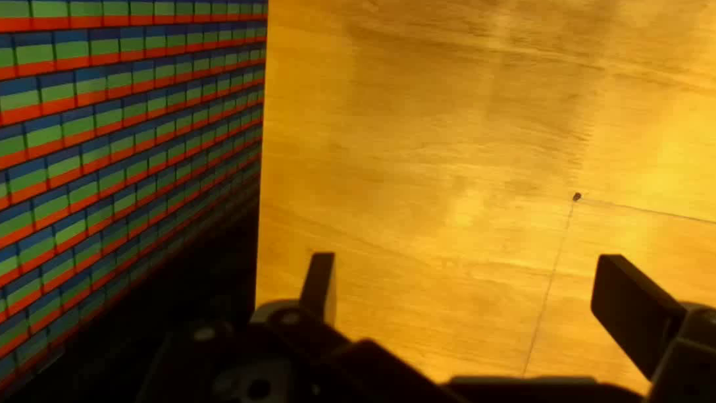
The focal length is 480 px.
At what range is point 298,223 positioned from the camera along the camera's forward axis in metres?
0.366

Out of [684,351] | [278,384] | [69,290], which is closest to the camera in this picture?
[684,351]

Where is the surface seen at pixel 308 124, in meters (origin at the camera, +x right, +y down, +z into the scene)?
(-0.034, -0.053, 0.334)

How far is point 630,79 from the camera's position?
28.2 cm

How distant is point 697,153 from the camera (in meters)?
0.289

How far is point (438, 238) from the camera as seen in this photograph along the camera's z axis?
13.65 inches

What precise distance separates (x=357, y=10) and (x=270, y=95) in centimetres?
8.2

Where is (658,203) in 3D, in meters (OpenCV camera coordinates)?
(0.194, 0.001, 0.306)

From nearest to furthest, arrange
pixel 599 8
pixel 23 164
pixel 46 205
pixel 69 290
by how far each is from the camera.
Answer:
1. pixel 599 8
2. pixel 23 164
3. pixel 46 205
4. pixel 69 290

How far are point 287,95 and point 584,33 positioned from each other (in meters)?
0.189

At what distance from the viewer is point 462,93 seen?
305 mm

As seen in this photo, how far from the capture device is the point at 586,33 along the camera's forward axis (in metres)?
0.277

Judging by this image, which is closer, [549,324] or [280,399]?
[280,399]

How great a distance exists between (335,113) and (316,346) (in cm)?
24.1

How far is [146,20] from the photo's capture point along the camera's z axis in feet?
2.027

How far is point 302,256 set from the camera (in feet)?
1.235

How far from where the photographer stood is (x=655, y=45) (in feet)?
0.893

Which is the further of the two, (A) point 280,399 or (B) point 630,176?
(B) point 630,176

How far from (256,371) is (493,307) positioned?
0.280 metres

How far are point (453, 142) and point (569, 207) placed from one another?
9.0 cm

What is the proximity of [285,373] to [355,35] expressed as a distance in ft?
0.792

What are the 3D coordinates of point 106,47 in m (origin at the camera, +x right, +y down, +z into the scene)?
(-0.284, -0.175, 0.560)

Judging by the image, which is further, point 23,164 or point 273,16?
point 23,164
